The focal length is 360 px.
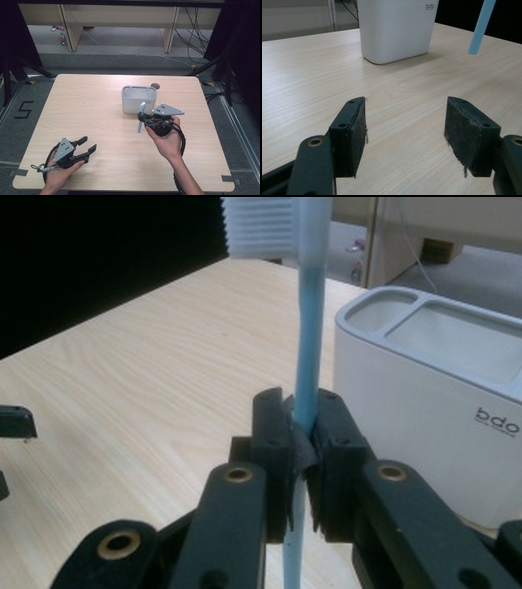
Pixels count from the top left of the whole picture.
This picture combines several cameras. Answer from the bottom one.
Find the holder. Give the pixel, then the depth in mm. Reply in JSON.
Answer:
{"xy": [473, 411], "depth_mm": 185}

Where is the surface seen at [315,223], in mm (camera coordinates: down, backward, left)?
(-33, -69, -11)

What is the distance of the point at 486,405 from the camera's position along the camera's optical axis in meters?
0.178

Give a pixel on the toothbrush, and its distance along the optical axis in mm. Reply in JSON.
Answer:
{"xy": [309, 344], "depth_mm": 83}

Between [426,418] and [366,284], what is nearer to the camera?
[426,418]

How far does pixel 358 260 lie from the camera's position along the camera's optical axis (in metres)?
1.989

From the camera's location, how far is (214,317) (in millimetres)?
472

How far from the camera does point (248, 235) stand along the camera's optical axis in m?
0.074

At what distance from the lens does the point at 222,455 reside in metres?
0.299

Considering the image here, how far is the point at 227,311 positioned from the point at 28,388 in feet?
0.828

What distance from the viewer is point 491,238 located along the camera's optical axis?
1187mm

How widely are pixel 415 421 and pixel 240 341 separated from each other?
0.824 feet

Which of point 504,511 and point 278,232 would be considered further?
point 504,511

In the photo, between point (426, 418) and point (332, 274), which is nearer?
point (426, 418)

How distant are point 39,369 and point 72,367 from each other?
0.040 m

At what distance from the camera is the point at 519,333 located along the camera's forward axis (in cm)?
21.6

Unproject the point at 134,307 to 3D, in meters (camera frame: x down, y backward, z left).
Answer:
(-0.124, -0.510, 0.182)

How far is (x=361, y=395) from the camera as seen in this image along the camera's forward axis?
0.244 meters
